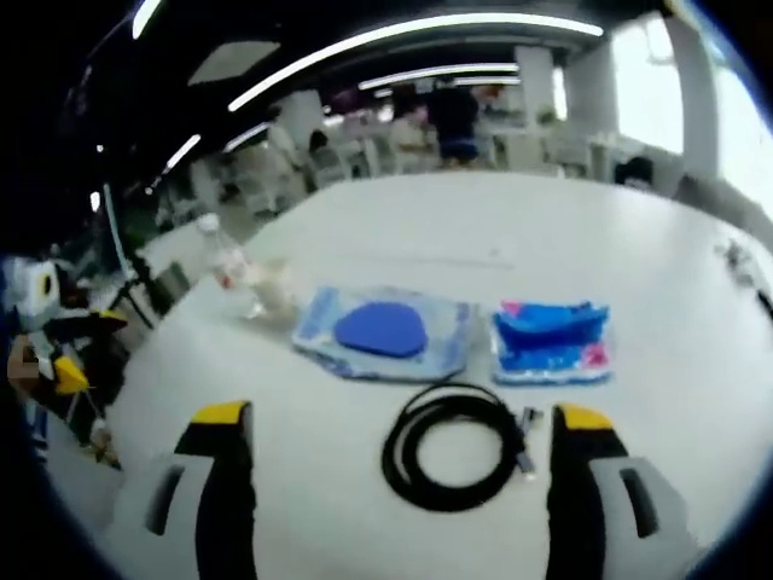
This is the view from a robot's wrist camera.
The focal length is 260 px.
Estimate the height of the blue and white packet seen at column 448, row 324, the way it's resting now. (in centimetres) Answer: ~2.3 centimeters
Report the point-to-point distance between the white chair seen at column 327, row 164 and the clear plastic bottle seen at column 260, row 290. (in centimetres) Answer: ~281.2 centimeters
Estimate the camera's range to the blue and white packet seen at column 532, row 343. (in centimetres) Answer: ~22.7 centimeters
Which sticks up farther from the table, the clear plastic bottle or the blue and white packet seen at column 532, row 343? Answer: the clear plastic bottle
